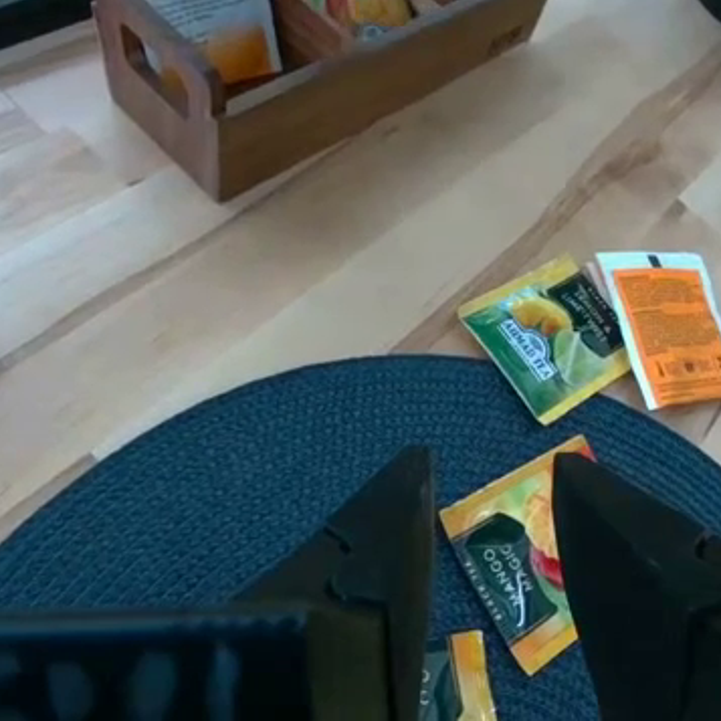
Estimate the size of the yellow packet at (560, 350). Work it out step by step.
Actual size ≈ 6.5 cm
Edges: (514, 281), (590, 395)
Size in pixels = √((590 - 514)² + (395 - 281)²) = 137 px
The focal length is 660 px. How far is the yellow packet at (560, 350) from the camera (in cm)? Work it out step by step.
Depth = focal length · actual size / size in pixels = 660 · 6.5 / 137 = 31.3 cm
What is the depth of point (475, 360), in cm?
29.0
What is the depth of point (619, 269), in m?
0.322
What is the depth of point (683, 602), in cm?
6.3
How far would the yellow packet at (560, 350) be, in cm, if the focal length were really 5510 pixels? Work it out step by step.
Depth = focal length · actual size / size in pixels = 5510 · 6.5 / 137 = 261.4 cm
